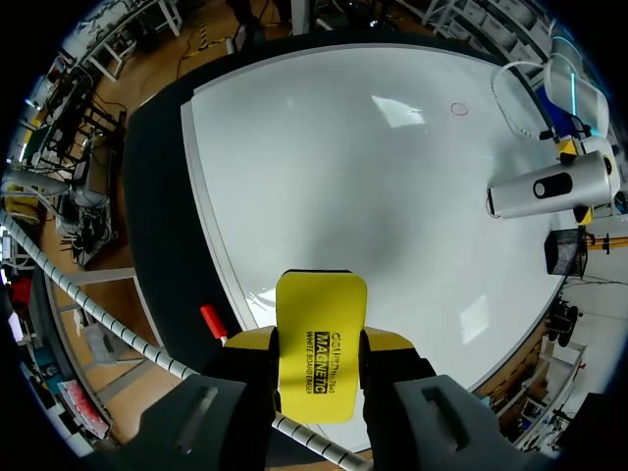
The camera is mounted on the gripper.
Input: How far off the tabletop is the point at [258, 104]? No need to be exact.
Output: 0 mm
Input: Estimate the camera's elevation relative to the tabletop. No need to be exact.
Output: 199 mm
